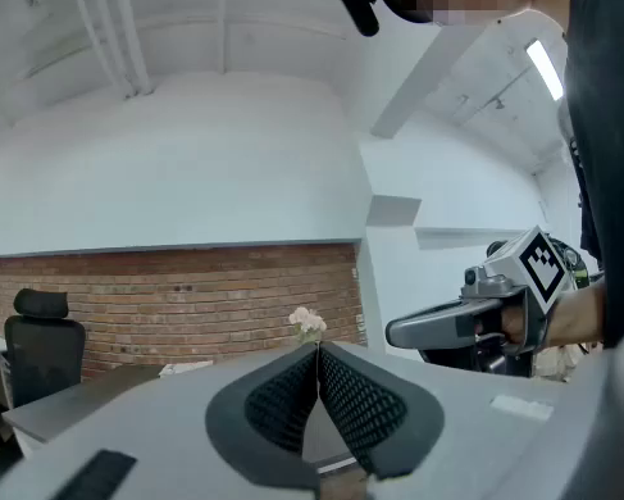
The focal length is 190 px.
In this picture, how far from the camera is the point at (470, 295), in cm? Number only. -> 17.4
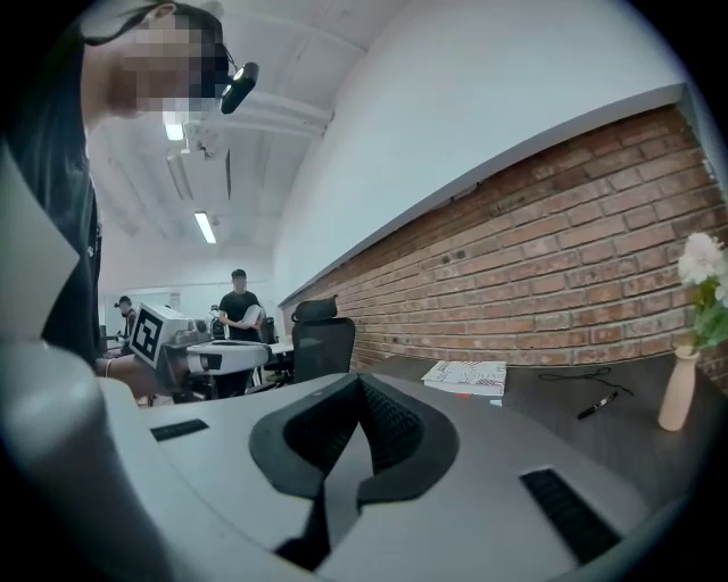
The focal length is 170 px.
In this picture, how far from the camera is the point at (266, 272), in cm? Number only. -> 416.2
